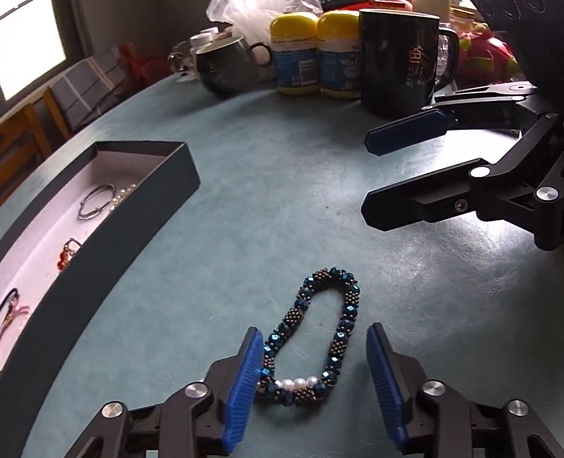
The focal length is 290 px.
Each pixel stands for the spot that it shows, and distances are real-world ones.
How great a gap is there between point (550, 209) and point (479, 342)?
84mm

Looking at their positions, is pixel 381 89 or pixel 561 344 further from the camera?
pixel 381 89

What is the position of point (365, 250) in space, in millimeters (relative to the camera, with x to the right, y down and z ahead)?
(47, 12, 162)

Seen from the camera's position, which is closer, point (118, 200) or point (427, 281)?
point (427, 281)

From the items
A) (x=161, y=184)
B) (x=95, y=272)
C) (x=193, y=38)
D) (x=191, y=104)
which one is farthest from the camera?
(x=193, y=38)

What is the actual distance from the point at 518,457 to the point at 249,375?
0.286 feet

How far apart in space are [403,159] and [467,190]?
145mm

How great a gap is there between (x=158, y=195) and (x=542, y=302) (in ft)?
0.845

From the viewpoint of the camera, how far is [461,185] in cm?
9.1

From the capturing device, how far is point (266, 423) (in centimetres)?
10.5

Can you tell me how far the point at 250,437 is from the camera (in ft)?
0.332

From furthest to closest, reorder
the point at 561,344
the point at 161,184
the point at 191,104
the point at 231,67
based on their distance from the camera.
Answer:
the point at 191,104 → the point at 231,67 → the point at 161,184 → the point at 561,344

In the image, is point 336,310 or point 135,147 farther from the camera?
point 135,147

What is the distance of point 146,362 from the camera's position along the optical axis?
13.4 cm

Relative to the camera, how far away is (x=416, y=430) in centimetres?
5.5

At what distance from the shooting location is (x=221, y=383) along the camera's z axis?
0.080 m

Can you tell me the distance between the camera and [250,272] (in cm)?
16.5

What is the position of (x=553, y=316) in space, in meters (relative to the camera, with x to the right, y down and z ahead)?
(0.151, 0.044, 0.105)

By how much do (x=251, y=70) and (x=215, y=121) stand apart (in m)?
0.117

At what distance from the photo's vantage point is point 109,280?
0.562 feet

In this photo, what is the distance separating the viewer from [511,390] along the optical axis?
8.8 centimetres

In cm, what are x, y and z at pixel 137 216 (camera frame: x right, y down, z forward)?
(-9.9, -1.1, 18.3)

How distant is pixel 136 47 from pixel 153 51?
97 mm
